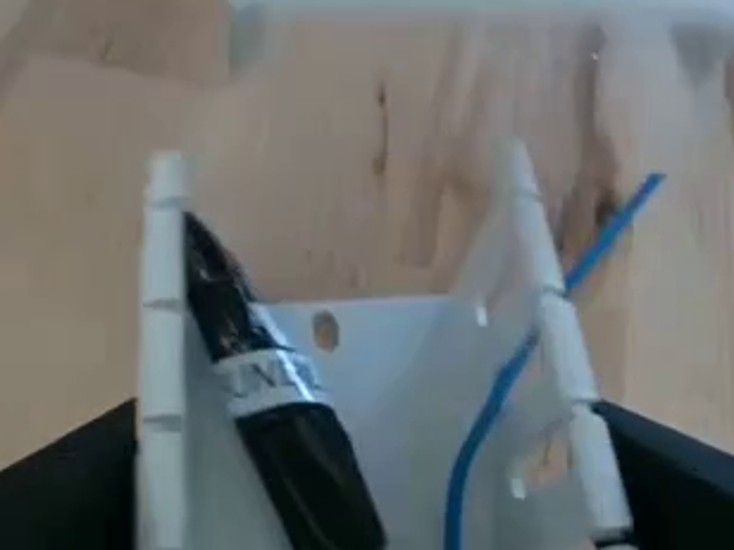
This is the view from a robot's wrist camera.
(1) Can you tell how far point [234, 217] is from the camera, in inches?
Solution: 6
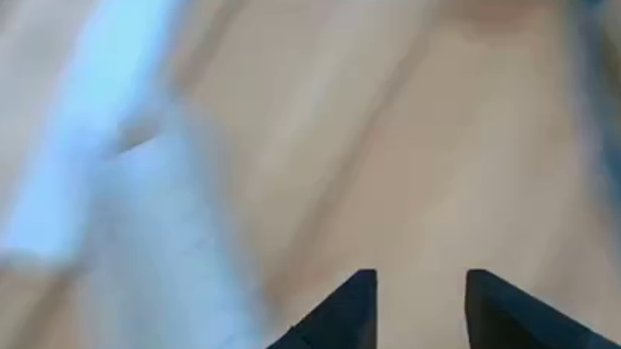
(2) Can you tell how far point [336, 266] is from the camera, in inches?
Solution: 9
